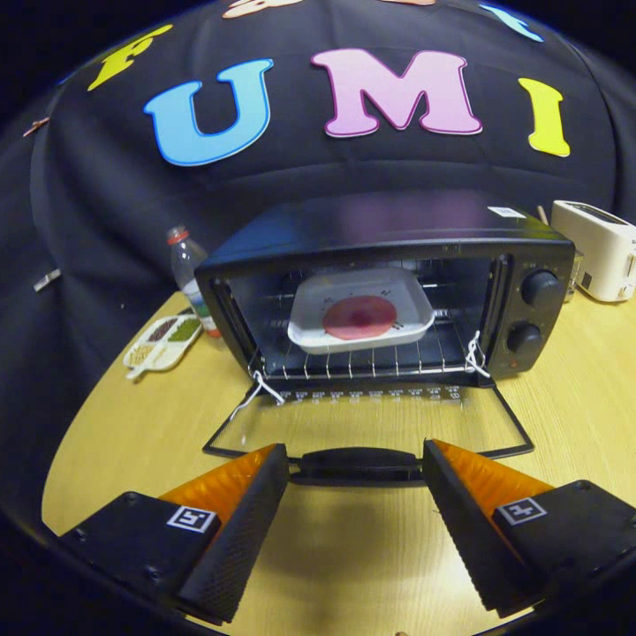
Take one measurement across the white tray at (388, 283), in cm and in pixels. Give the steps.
Real size ~ 16.0 cm
Edges: (290, 319), (427, 301)
Size in the image = sqrt((427 - 290)**2 + (319 - 301)**2) = 138 px
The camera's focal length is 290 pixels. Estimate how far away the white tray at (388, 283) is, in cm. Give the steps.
Distance from the camera = focal length * real size / size in the image = 290 * 16.0 / 138 = 33.6 cm
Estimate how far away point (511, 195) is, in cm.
57.5
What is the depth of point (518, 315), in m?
0.236
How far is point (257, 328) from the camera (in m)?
0.310
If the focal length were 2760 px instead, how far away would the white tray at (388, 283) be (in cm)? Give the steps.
Distance from the camera = focal length * real size / size in the image = 2760 * 16.0 / 138 = 320.0 cm
